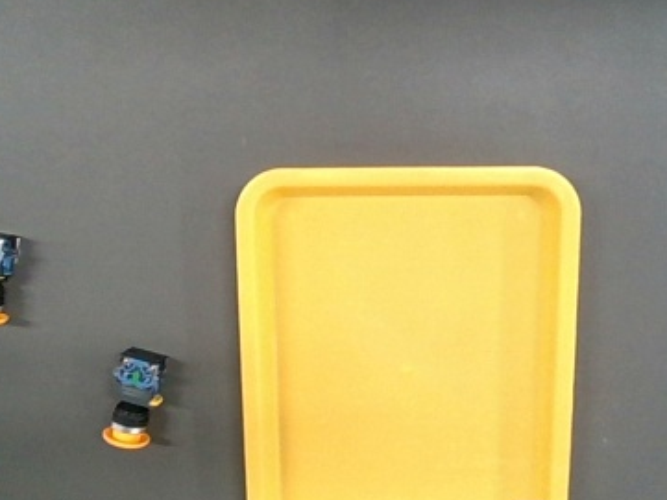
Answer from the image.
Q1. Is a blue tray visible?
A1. Nope.

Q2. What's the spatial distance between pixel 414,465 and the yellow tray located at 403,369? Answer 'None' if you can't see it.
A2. About 8.6 centimetres.

